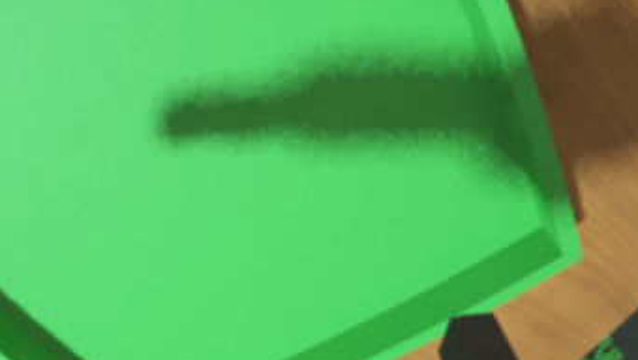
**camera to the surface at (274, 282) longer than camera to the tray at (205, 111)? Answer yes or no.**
yes

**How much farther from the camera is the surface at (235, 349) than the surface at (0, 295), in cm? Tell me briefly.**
Looks like 3.7 centimetres.

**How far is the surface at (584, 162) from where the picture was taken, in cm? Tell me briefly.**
Estimated at 22.2 centimetres.

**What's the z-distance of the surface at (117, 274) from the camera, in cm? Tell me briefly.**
Approximately 20.5 centimetres.

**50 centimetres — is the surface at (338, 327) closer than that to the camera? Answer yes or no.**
yes

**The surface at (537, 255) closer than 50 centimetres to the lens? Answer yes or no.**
yes

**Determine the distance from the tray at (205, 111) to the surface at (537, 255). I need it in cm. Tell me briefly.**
That's roughly 13.8 centimetres.

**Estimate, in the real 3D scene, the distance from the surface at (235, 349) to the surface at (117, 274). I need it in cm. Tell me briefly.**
Roughly 6.2 centimetres.

